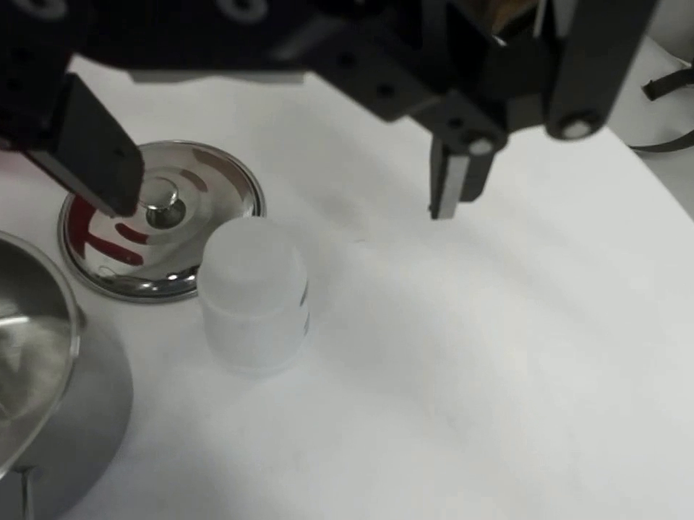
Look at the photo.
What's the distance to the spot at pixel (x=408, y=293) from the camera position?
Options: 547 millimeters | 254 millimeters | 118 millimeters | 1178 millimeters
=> 254 millimeters
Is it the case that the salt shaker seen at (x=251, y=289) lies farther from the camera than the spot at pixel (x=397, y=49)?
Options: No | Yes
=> Yes
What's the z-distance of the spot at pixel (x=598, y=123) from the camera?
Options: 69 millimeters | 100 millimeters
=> 100 millimeters
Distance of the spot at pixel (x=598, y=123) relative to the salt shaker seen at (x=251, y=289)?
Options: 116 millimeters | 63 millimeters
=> 116 millimeters
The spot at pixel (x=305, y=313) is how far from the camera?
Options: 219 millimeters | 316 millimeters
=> 219 millimeters
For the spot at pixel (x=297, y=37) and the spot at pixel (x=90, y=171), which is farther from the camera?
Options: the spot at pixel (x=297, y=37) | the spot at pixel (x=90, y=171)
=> the spot at pixel (x=90, y=171)
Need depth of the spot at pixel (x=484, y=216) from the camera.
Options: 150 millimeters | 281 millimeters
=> 281 millimeters
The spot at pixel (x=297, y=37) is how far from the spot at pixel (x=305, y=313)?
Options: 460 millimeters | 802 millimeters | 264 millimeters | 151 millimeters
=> 151 millimeters
